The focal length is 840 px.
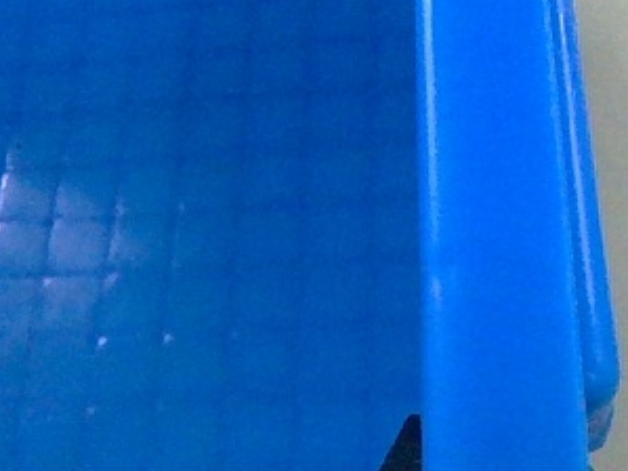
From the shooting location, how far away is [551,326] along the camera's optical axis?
8.0cm

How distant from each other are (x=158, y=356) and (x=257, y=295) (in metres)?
0.03

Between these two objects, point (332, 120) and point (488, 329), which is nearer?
point (488, 329)

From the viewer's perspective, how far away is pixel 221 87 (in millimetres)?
290

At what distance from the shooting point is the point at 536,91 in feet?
0.30

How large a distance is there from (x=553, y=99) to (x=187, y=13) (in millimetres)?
234

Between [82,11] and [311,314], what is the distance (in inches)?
5.81

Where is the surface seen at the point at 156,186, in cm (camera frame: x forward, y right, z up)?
(28.0, -5.0, 1.6)

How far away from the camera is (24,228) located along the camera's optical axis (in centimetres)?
28.8

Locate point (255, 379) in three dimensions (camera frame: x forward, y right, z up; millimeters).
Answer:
(247, -16, -42)

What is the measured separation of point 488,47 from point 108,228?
204 mm

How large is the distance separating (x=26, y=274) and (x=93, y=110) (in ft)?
0.20

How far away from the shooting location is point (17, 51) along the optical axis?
1.040 ft

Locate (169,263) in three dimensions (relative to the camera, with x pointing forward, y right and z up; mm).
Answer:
(268, -44, -9)

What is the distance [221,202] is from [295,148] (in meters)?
0.03

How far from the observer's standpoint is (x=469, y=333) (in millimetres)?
81

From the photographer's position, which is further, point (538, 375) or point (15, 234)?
point (15, 234)

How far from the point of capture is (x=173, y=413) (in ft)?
0.81

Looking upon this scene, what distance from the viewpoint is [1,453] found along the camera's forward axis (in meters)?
0.26

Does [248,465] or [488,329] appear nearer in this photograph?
[488,329]

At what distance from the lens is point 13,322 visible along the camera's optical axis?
0.27m
